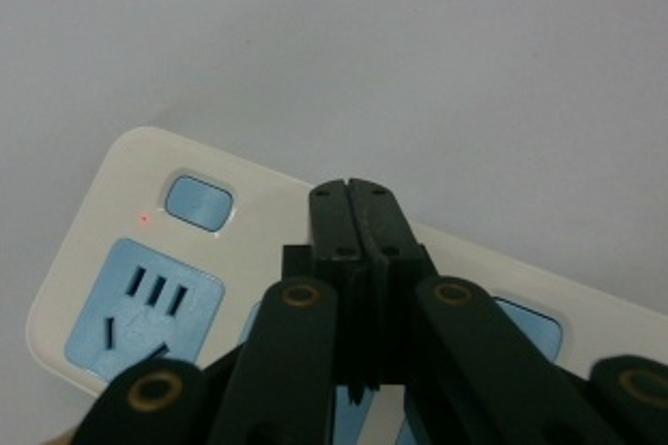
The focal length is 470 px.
**If the image is split into two equal columns numbered 0 and 1 from the left, which holds the pale blue rocker button at column 198, row 205, column 0 or column 1?**
column 0

**After spinning the image a full circle, would the pale blue rocker button at column 198, row 205 lie left or right of centre?**
left

